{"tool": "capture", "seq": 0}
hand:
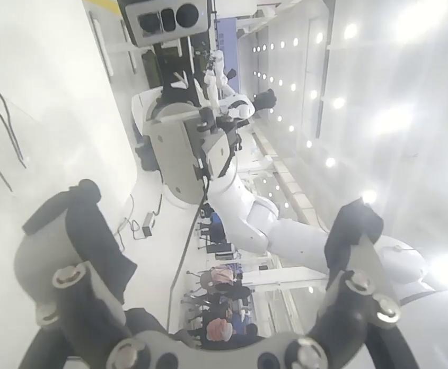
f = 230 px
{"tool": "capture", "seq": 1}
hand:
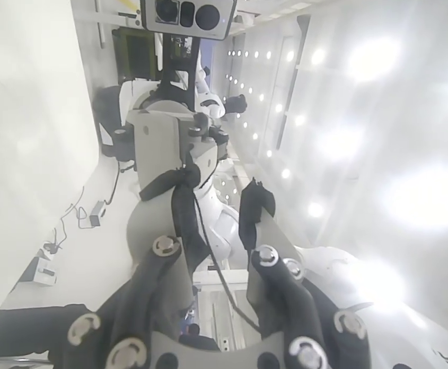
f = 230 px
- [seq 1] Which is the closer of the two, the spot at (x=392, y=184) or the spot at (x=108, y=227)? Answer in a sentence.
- The spot at (x=108, y=227) is nearer the lens.
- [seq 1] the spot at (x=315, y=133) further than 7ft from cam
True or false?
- True.
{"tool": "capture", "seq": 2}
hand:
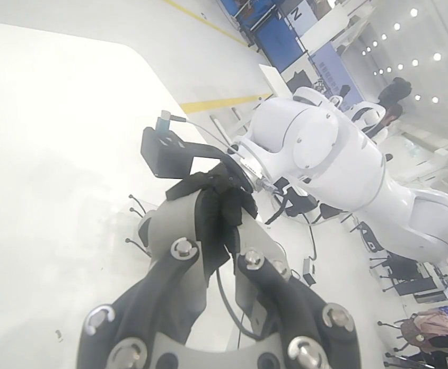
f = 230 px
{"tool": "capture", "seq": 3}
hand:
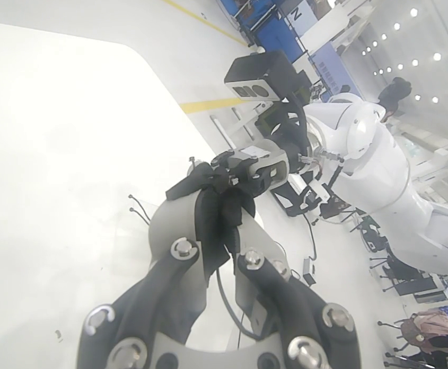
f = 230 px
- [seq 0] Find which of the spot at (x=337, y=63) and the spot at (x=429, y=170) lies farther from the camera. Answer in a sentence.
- The spot at (x=337, y=63) lies farther out.
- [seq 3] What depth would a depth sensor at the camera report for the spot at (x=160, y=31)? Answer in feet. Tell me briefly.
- Approximately 8ft.
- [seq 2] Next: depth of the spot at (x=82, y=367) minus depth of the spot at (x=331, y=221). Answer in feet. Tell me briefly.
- Around -12ft, I think.
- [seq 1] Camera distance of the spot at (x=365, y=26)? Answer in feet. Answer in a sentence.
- It's about 14ft away.
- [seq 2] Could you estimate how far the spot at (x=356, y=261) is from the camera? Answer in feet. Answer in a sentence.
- It's 12ft away.
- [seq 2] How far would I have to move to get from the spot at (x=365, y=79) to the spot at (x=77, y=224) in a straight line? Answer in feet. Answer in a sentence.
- They're about 23ft apart.
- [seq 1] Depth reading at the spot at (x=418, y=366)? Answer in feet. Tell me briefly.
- 1ft.
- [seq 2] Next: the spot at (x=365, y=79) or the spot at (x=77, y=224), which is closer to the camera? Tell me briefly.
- Going with the spot at (x=77, y=224).
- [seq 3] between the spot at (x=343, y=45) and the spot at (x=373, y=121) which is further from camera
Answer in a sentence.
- I think the spot at (x=343, y=45).
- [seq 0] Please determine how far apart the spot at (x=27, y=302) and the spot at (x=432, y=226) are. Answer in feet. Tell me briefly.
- Looks like 16ft.
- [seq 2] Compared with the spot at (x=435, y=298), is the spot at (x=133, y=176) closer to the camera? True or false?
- True.
